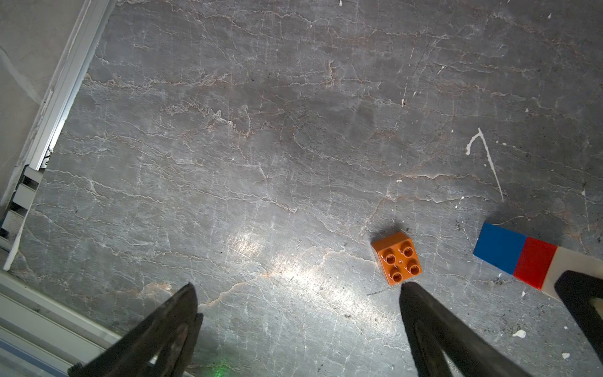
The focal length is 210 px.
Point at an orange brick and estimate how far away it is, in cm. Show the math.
Location: (394, 249)
Endpoints: (380, 265), (415, 250)
Size in pixels = sqrt((415 - 380)^2 + (265 - 250)^2) = 38 px
True size: about 3.1 cm
Distance from the camera = focal length * true size / size in pixels = 210 * 3.1 / 38 = 17.1 cm
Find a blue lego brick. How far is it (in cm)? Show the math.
Location: (499, 246)
Endpoints: (492, 264), (505, 229)
Size in pixels = sqrt((505 - 492)^2 + (264 - 229)^2) = 37 px
True size: about 3.0 cm
Distance from the camera = focal length * true size / size in pixels = 210 * 3.0 / 37 = 17.0 cm
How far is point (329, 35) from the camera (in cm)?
19.1
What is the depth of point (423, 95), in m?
0.194
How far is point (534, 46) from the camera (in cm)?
19.1
